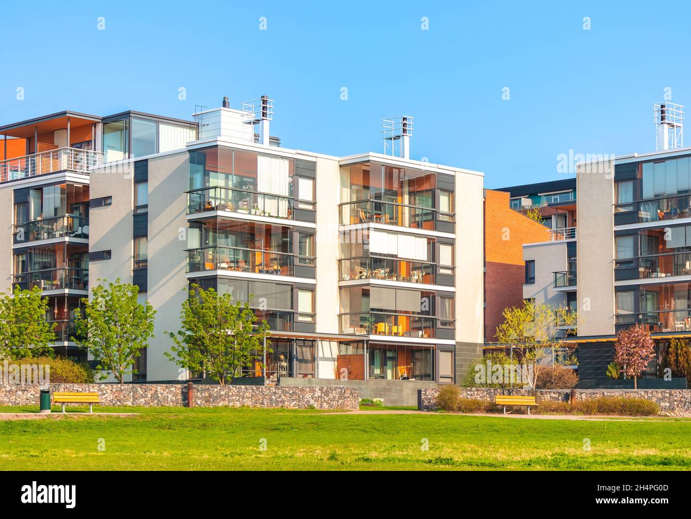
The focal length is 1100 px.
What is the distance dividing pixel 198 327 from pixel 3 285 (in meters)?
18.8

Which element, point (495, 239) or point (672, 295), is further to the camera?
point (495, 239)

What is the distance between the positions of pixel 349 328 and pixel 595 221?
1486cm

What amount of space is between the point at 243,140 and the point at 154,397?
58.1 feet

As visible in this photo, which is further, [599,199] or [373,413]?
[599,199]

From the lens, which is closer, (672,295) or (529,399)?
(529,399)

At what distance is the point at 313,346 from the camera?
185 feet

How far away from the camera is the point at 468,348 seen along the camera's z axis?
200 ft

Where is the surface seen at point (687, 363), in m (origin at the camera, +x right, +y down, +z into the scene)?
(16.75, 5.07, 53.86)

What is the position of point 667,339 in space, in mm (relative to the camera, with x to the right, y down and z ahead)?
(16569, 4107, 56575)

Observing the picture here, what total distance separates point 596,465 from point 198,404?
24787 mm

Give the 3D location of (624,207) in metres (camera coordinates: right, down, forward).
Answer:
(14.98, -2.81, 59.07)

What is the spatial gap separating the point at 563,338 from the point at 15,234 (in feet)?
103

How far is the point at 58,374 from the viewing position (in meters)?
46.7

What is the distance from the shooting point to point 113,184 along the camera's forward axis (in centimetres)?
5743

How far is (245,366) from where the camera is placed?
5100 centimetres

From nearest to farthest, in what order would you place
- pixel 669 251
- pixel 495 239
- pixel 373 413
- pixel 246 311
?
pixel 373 413 → pixel 246 311 → pixel 669 251 → pixel 495 239

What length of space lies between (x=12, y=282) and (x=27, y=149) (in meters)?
8.93

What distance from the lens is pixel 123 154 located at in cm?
6102

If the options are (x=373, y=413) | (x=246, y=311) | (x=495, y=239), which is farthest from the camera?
(x=495, y=239)

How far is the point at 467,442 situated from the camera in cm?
2592

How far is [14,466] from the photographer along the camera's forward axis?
65.0ft

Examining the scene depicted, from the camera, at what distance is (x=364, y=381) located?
54.2m
